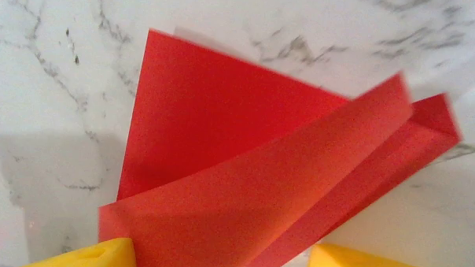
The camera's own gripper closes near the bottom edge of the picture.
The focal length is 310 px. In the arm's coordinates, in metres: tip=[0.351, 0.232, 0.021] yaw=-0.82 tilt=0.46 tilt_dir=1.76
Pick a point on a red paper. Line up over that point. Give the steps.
Red paper: pixel (213, 165)
Where the gripper would land: (225, 256)
Gap right in the image ≈ -0.006 m
Gap up in the image ≈ 0.027 m
Image right, in the arm's axes = (cos(yaw), sin(yaw)) = (cos(-0.82), sin(-0.82)) = (0.682, -0.731)
Image up, in the arm's axes = (-sin(yaw), cos(yaw)) = (0.731, 0.682)
Move = gap right * image right + gap up * image up = -0.006 * (0.682, -0.731) + 0.027 * (0.731, 0.682) = (0.016, 0.023) m
Goal = tip + move = (0.351, 0.232) + (0.016, 0.023) = (0.367, 0.255) m
Distance to move = sqrt(0.016^2 + 0.023^2) = 0.028 m
Lined up before the move (within 0.02 m)? 0.028 >= 0.02, so no
